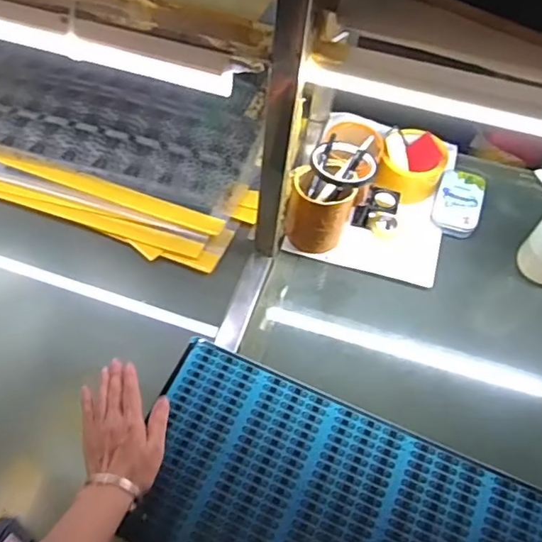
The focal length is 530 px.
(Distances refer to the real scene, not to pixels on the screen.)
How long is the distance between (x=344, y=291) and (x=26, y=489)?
20.22 inches

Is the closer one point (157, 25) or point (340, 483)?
point (157, 25)

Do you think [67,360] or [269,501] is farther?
[67,360]

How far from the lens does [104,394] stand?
581 millimetres

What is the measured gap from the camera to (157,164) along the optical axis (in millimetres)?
838

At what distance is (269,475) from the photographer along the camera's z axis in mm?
591

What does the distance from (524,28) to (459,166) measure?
1.251 ft

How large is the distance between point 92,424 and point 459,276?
1.758ft

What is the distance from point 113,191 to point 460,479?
0.613 meters

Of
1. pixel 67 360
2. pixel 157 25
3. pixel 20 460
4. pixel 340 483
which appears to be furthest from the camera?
pixel 67 360

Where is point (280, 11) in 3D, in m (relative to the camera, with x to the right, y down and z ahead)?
(0.006, -0.220, 0.488)

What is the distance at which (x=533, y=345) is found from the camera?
75.6 centimetres

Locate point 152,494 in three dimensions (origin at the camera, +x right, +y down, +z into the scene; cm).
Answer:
(-13.3, 25.1, 56.3)

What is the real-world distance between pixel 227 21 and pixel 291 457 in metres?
0.463

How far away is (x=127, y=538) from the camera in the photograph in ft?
1.764

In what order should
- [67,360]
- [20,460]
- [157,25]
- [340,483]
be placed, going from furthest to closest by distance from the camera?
1. [67,360]
2. [20,460]
3. [340,483]
4. [157,25]

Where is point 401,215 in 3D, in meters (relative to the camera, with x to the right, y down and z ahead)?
(0.191, -0.079, 0.826)

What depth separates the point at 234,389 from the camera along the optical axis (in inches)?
25.48

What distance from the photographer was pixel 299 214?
0.744 metres

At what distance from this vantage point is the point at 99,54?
56.3 cm

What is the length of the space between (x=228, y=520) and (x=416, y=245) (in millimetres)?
476

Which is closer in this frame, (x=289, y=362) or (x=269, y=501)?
(x=269, y=501)

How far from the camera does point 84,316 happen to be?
843 mm
